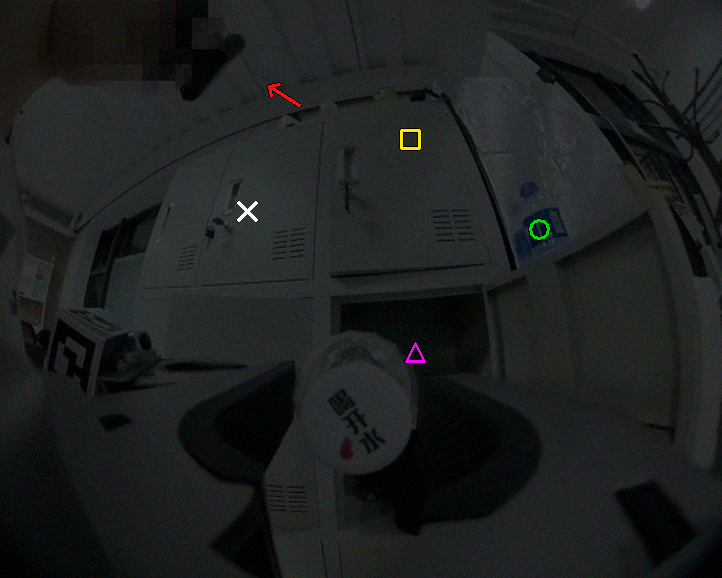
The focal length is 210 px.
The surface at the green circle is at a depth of 24.1 cm.
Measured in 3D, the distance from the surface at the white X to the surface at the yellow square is 38.4 cm.
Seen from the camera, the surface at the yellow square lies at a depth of 35.6 cm.
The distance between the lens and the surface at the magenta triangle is 67.3 cm.
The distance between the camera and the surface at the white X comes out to 39.5 cm.
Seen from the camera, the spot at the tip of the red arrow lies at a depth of 97.3 cm.
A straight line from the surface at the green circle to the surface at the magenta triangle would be 52.8 cm long.
